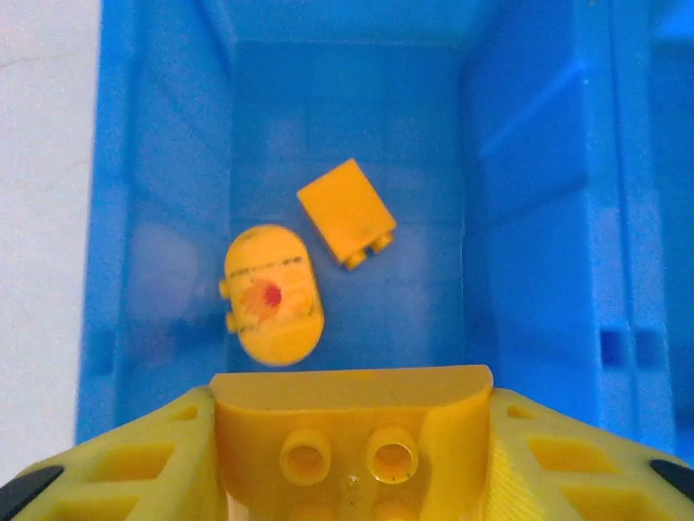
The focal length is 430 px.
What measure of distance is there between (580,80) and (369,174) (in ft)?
0.392

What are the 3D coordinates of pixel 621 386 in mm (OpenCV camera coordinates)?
(77, 36, 119)

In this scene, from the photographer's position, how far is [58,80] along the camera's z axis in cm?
23.4

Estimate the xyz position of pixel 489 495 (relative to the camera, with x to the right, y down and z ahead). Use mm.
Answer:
(23, 39, 70)

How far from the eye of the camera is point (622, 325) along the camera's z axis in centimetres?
12.0

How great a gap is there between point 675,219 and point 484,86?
0.138 meters

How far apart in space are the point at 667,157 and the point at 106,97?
0.913 ft

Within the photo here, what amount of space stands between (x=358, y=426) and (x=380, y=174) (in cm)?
17.5

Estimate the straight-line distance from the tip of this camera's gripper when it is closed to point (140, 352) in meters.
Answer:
0.074

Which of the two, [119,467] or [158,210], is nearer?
[119,467]

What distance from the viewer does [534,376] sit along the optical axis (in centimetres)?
15.5

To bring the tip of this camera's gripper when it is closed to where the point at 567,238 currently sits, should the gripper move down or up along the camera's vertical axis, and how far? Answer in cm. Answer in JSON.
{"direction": "up", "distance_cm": 4.2}

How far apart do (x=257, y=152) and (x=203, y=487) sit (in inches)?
7.57

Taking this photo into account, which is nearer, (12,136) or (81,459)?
(81,459)

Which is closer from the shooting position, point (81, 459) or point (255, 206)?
point (81, 459)

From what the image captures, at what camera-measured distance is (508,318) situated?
0.176 metres

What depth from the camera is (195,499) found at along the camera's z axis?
0.061m

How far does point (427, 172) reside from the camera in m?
0.233

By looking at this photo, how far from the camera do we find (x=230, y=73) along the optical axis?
0.738 feet

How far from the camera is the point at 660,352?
4.72 inches

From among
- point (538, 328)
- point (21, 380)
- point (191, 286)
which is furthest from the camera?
point (21, 380)

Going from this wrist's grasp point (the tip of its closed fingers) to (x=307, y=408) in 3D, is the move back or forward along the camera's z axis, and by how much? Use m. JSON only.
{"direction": "back", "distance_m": 0.018}

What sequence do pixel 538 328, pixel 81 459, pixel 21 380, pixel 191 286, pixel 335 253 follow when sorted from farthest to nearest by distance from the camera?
pixel 21 380, pixel 335 253, pixel 191 286, pixel 538 328, pixel 81 459

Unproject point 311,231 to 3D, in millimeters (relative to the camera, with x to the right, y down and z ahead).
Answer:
(-19, -15, 227)

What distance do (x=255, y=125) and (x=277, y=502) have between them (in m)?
0.197

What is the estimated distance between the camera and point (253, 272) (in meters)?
0.192

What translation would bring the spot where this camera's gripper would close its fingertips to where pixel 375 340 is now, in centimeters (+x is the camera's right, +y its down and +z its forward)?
(1.3, 0.7, 13.1)
